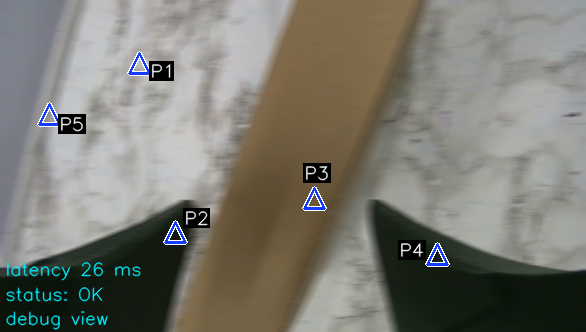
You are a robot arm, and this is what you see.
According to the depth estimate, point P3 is 6 inches from the camera.
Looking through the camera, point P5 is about 18 inches away.
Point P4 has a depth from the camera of 3 inches.
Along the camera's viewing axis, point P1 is 16 inches out.
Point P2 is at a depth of 5 inches.
